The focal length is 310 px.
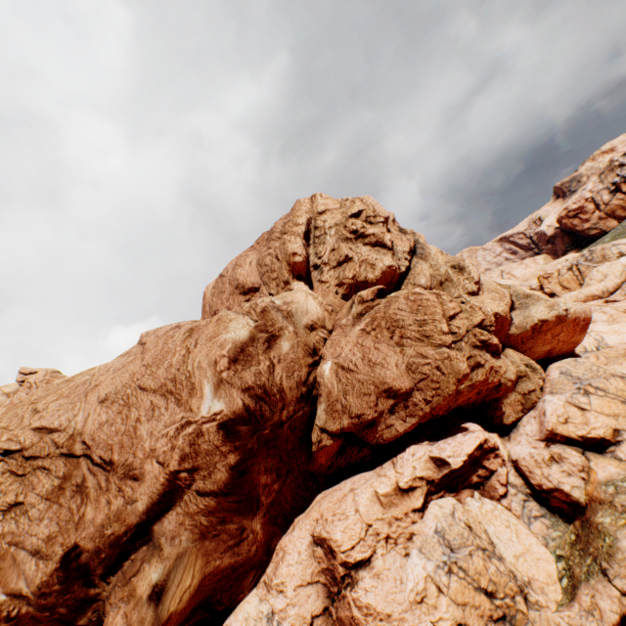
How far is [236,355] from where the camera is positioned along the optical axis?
1722 centimetres

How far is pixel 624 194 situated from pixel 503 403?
88002mm

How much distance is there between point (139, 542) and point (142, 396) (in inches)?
260

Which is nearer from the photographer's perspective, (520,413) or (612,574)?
(612,574)

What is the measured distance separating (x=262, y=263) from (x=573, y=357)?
2845 cm

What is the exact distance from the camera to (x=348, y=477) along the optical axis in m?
22.2

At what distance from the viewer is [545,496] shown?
20141 millimetres

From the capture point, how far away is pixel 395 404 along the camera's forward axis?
20.1 meters

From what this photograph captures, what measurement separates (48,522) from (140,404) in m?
6.17

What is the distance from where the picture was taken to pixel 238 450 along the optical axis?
15781mm

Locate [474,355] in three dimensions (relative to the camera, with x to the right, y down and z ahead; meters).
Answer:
(11.05, 2.90, 21.36)

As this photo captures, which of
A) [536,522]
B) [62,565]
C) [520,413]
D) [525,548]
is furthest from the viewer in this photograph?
[520,413]

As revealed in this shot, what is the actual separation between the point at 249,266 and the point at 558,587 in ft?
100.0

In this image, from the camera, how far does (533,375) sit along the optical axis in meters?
23.8

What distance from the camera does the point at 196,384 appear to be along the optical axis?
15.9m

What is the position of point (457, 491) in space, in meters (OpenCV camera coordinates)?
(9.26, 11.46, 20.09)

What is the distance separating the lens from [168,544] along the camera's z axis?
14.3 m

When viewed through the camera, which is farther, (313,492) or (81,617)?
(313,492)

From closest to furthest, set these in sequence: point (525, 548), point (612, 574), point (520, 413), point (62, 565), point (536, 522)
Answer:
point (62, 565) → point (612, 574) → point (525, 548) → point (536, 522) → point (520, 413)

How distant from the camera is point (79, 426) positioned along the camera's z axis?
16.2m

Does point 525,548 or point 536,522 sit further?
point 536,522

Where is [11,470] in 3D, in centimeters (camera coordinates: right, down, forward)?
(-1539, 806, 1596)

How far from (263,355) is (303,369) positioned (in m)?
3.05
